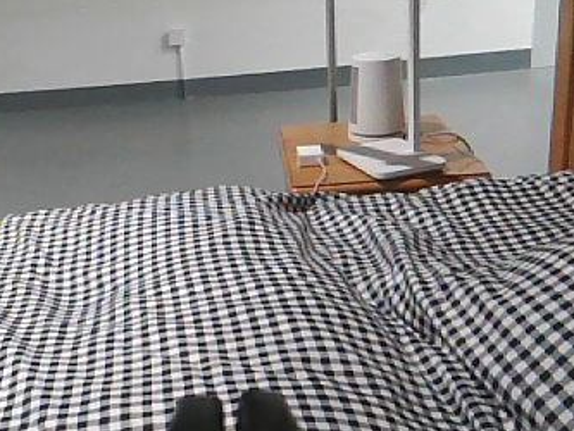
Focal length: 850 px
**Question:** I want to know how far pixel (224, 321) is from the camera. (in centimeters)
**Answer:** 98

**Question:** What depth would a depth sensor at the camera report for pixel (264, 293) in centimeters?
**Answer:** 103

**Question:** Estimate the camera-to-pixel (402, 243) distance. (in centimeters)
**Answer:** 122

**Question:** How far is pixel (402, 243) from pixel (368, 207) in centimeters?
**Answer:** 22

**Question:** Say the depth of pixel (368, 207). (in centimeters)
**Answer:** 143

